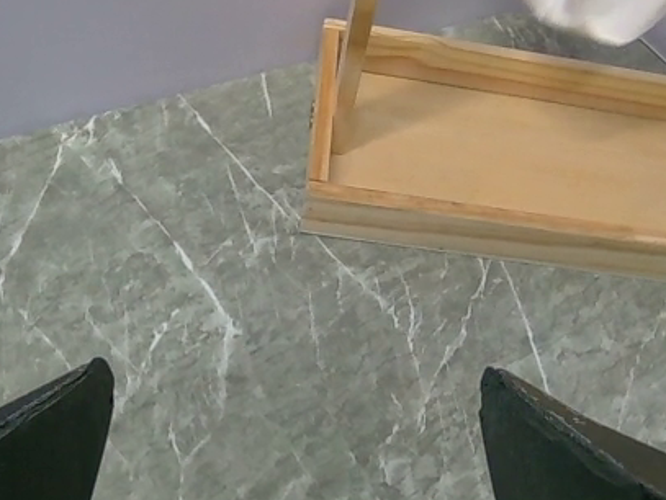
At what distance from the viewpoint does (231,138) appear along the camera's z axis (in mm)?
622

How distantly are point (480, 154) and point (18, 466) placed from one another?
0.602 meters

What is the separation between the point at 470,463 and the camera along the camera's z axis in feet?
1.533

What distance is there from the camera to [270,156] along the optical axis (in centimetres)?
61.6

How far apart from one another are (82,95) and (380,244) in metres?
0.305

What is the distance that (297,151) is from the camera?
62.5 cm

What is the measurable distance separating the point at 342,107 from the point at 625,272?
0.986ft

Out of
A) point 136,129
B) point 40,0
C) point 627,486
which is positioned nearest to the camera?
point 627,486

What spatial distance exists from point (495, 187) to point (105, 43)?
38.0 cm

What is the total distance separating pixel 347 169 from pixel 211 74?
6.78 inches

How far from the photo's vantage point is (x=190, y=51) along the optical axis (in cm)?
62.1

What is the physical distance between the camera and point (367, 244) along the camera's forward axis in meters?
0.572

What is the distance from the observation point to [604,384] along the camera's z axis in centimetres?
52.5

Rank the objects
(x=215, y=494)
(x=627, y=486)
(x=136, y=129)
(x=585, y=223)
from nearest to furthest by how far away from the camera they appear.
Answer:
(x=627, y=486) < (x=215, y=494) < (x=585, y=223) < (x=136, y=129)

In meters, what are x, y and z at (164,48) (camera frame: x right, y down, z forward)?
(-0.156, -0.186, 0.603)

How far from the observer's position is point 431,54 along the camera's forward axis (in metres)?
0.678

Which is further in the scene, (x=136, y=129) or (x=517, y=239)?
(x=136, y=129)

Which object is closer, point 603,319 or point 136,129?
point 603,319

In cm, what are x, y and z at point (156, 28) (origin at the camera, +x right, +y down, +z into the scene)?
(-15.8, -19.7, 58.6)

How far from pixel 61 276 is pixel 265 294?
0.164m

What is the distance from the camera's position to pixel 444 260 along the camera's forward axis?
0.575 metres

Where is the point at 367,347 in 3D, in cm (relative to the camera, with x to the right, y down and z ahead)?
(2.8, 7.9, 51.1)

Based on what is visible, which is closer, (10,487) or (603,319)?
(10,487)
